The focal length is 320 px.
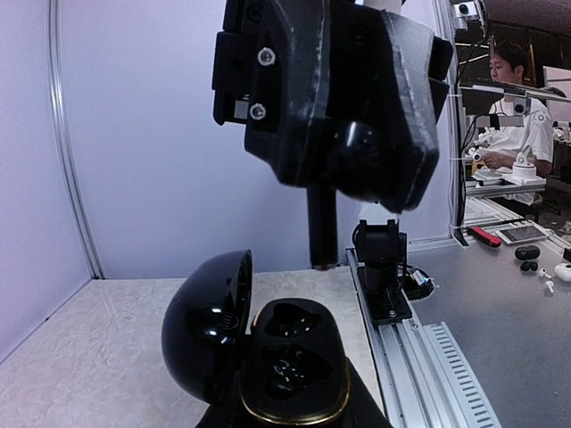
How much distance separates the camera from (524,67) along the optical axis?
1074 millimetres

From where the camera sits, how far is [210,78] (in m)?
0.680

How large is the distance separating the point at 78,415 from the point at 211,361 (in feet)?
1.479

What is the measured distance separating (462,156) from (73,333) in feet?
3.158

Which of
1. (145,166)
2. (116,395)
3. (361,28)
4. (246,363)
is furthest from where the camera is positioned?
(145,166)

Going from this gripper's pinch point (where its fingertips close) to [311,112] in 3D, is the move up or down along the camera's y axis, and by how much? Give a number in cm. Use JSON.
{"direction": "up", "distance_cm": 6.9}

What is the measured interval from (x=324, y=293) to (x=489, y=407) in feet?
1.242

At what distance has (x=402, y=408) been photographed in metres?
0.312

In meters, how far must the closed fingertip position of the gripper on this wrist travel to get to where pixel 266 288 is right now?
0.572

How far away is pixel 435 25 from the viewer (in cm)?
60.6

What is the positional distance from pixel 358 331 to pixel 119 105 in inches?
29.78

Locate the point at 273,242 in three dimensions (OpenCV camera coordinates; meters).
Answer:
(-0.033, 0.068, 0.788)

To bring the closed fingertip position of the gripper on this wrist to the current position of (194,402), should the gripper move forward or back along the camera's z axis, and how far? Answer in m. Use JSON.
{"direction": "forward", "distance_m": 0.268}

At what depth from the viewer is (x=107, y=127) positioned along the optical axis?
0.723 m

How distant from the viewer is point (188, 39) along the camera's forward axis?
652 millimetres

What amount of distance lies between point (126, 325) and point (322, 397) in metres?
0.614

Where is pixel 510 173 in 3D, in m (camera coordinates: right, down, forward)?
(0.974, -0.180, 1.122)

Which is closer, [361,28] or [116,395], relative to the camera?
[361,28]

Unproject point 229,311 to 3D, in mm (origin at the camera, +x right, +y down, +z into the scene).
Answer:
(-15, 26, 82)

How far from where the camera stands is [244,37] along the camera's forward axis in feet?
0.364

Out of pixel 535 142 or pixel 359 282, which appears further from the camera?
pixel 535 142

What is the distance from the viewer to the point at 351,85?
0.364 ft

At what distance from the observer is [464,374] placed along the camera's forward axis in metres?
0.334

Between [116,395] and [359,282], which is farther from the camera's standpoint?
[359,282]

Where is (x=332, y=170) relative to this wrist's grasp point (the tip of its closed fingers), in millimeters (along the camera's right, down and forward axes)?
(7, -59, -36)

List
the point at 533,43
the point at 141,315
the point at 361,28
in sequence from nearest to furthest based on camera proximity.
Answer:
the point at 361,28 → the point at 141,315 → the point at 533,43

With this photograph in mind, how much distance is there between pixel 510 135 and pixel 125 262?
5.411 ft
